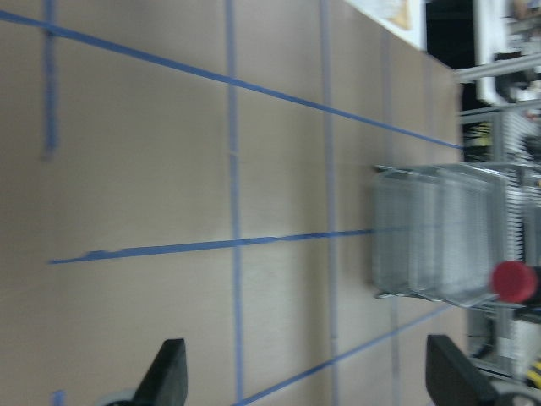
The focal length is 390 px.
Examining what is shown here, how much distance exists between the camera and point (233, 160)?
576mm

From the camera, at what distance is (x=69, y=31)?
41.6cm

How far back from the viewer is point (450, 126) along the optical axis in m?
1.171

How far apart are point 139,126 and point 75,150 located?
81 mm

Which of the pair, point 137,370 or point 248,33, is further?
point 248,33

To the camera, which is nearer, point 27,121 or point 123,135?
point 27,121

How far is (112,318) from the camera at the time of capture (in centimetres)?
44.9

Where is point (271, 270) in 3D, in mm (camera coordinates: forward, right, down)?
(635, -2, 106)

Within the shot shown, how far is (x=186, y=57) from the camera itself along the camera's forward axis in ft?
1.703

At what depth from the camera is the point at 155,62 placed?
487 mm

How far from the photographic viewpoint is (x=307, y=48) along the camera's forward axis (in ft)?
2.283

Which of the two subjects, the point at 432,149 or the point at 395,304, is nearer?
the point at 395,304

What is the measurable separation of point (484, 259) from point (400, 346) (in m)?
0.286

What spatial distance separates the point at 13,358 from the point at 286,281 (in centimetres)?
39.3

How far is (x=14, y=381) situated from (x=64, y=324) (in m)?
0.066

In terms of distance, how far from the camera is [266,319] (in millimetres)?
627

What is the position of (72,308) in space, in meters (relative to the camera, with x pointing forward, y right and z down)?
(0.419, -0.214, 0.111)

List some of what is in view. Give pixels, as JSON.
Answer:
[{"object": "shelf", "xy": [430, 238]}, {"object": "button", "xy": [516, 282]}]
